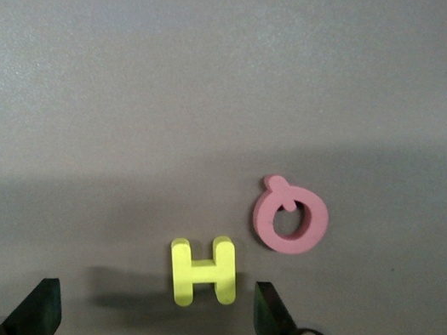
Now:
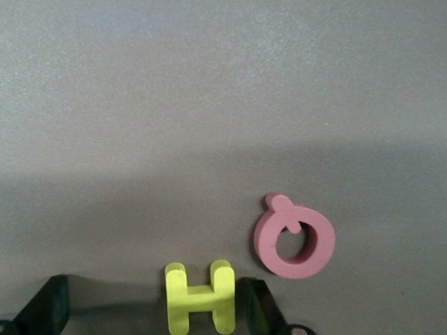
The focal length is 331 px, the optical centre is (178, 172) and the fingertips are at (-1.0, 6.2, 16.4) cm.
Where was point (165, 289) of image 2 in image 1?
[170, 262]
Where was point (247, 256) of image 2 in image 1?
[246, 233]
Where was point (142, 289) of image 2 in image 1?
[149, 262]
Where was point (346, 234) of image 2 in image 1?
[339, 213]
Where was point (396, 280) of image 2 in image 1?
[387, 258]
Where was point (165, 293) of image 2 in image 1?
[171, 265]
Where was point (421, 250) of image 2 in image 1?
[411, 229]
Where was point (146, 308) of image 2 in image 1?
[152, 279]
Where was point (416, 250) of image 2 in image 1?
[406, 230]
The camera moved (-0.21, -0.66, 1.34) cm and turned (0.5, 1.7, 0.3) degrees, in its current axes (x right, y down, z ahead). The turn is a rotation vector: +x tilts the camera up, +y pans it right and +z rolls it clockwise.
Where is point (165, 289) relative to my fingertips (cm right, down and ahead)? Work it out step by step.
Match in image 1: (170, 262)
Lens distortion: small
Without the rotation = (170, 262) rotated by (-0.5, -1.7, -0.3) degrees = (161, 265)
Disparity in y = 265 - 289 = -24 px
Pixels from centre = 265 - 172 = 93 px
Depth = (focal length * move down - pixels from centre * move ahead) / disparity = (331 * (-0.66) - 93 * 1.34) / (-24) = (-218.46 - 124.62) / (-24) = -343.08 / (-24) = 14.3 cm
Right of the camera = (x - centre x) * depth / focal length = (165 - 178) * 14.3 / 331 = -0.6 cm
Down from the camera = (y - centre y) * depth / focal length = (289 - 172) * 14.3 / 331 = 5.1 cm
Offset = (right, down, depth) - fingertips = (-0.6, 5.1, 14.3) - (-1.0, 6.2, 16.4) = (0.4, -1.1, -2.1) cm
Would closing now pinch that exact spot? maybe
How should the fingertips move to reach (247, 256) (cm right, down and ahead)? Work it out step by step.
Match in image 1: (246, 233)
Lens distortion: small
Without the rotation = (246, 233) rotated by (-0.5, -1.7, -0.3) degrees = (236, 235)
Disparity in y = 235 - 256 = -21 px
Pixels from centre = 235 - 172 = 63 px
Depth = (focal length * move down - pixels from centre * move ahead) / disparity = (331 * (-0.66) - 63 * 1.34) / (-21) = (-218.46 - 84.42) / (-21) = -302.88 / (-21) = 14.4 cm
Right of the camera = (x - centre x) * depth / focal length = (247 - 178) * 14.4 / 331 = 3.0 cm
Down from the camera = (y - centre y) * depth / focal length = (256 - 172) * 14.4 / 331 = 3.7 cm
Offset = (right, down, depth) - fingertips = (3.0, 3.7, 14.4) - (-1.0, 6.2, 16.4) = (4.0, -2.5, -2.0) cm
Would closing now pinch that exact spot? no
